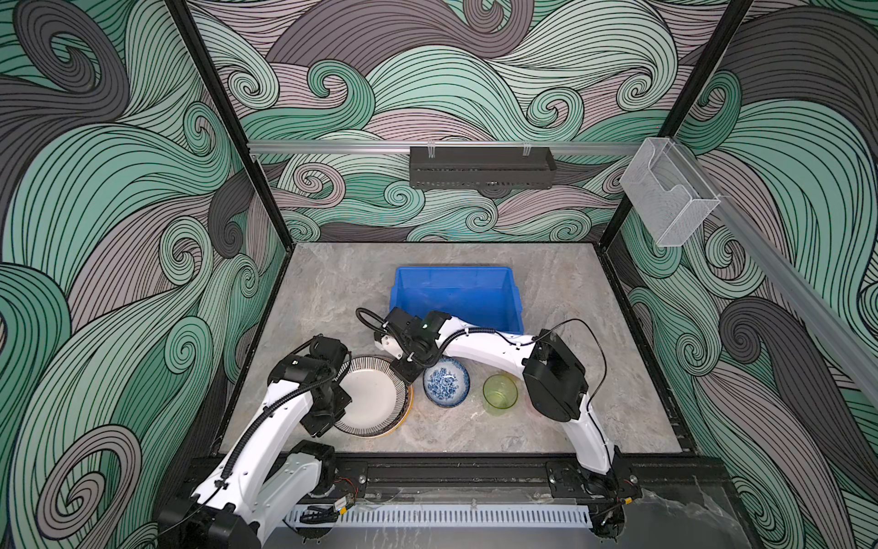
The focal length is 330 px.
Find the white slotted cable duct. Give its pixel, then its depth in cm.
(562, 516), 71.2 cm
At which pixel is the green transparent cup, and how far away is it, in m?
(500, 392), 0.872 m
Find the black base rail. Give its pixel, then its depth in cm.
(660, 476), 76.1 cm
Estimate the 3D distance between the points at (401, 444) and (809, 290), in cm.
86.3
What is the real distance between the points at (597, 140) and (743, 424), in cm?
78.1
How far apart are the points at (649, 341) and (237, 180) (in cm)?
132.8
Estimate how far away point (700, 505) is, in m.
0.71
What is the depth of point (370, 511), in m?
0.71
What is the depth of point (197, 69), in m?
0.80
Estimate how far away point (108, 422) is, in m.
0.58
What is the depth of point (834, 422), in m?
0.56
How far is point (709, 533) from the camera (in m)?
0.70
